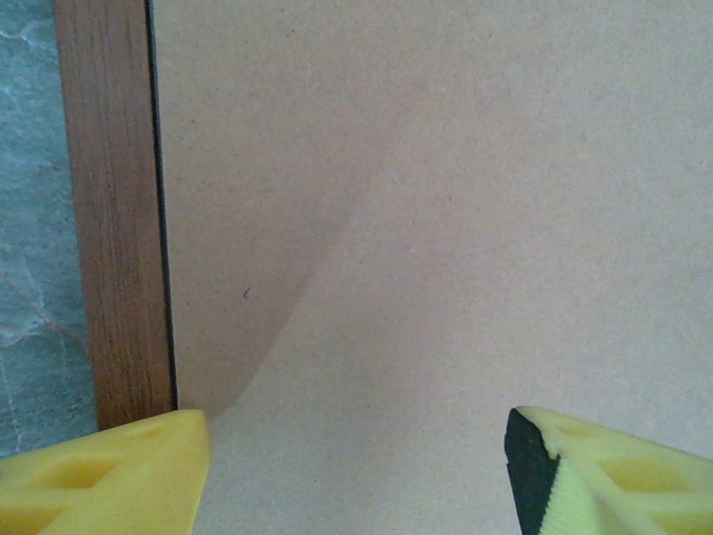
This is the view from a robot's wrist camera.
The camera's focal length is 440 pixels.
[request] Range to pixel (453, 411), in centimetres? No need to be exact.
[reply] 14 centimetres
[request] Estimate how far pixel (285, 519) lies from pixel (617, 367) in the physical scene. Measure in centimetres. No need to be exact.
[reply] 13 centimetres
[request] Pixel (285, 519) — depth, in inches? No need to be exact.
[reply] 5 inches
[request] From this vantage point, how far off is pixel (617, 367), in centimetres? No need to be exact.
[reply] 17 centimetres
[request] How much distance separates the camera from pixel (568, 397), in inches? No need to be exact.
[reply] 6 inches
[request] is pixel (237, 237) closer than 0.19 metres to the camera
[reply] yes
